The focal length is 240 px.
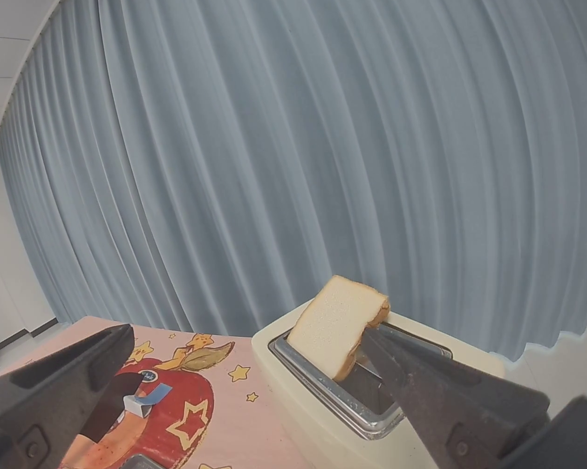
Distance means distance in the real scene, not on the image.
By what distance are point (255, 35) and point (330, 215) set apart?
68.5 cm

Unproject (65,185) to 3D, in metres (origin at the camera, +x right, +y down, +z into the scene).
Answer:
(-1.667, -0.334, 1.276)

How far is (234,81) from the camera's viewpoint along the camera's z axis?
76.1 centimetres

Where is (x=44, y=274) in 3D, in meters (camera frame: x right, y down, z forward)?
(-2.986, 0.587, 2.005)

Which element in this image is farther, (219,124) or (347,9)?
(219,124)

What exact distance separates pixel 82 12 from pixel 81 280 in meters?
2.125

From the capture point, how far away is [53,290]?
6.676 ft

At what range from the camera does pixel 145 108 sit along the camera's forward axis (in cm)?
91.1

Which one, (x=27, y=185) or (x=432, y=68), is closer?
(x=432, y=68)

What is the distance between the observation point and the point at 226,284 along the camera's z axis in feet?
3.715

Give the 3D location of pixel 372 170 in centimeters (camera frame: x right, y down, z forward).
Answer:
(25.6, -20.1, 75.2)

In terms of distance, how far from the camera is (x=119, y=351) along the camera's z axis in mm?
73

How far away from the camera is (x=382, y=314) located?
210 mm

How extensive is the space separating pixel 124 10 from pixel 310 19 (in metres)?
0.977

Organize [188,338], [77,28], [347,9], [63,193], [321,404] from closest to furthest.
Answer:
[321,404] < [188,338] < [347,9] < [77,28] < [63,193]

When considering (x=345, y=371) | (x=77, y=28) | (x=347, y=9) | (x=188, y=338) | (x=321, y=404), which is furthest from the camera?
(x=77, y=28)

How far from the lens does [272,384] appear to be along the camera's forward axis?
0.206 m

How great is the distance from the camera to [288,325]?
260 mm

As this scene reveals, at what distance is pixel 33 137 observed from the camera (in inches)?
49.59

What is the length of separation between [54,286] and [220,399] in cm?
314.7

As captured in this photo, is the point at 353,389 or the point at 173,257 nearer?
the point at 353,389

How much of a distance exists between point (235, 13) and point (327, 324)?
103.0 cm

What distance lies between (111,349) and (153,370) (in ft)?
1.614
